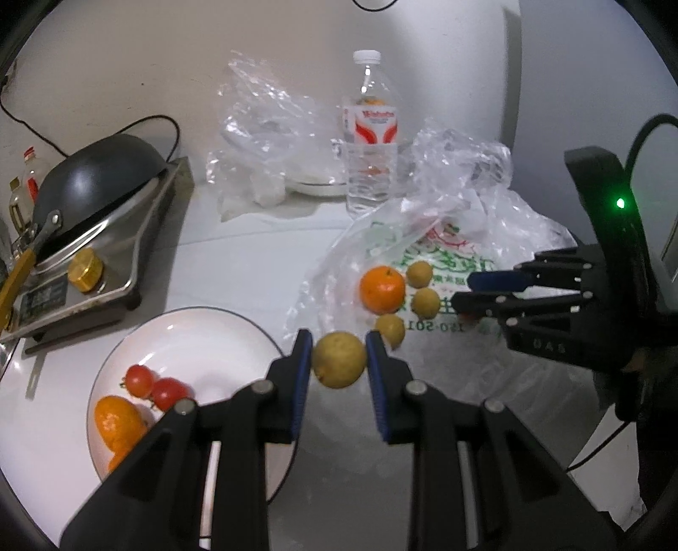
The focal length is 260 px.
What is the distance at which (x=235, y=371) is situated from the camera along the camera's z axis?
0.174m

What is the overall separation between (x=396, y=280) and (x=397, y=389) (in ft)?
0.458

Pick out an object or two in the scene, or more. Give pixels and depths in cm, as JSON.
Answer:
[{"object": "plate", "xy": [186, 335], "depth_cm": 18.6}, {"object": "yellow fruit", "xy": [340, 358], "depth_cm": 10.4}]

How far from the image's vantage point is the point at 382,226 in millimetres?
264

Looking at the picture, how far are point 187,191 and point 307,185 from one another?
323mm

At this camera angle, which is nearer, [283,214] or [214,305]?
[214,305]

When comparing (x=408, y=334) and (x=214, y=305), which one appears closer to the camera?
(x=408, y=334)

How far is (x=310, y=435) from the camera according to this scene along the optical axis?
0.145m

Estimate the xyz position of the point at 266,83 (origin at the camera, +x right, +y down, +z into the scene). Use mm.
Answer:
(-81, -218, 231)

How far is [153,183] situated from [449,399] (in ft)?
1.411

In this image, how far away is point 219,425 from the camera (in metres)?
0.063

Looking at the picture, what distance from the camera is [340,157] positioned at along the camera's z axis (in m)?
0.354

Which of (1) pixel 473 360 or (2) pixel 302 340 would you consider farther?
(1) pixel 473 360

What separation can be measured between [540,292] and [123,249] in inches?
17.04

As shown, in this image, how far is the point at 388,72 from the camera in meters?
0.497

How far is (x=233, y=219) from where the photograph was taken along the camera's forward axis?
373 millimetres

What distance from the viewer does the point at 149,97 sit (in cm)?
35.3

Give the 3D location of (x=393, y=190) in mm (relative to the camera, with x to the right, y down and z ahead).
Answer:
(72, -108, 318)
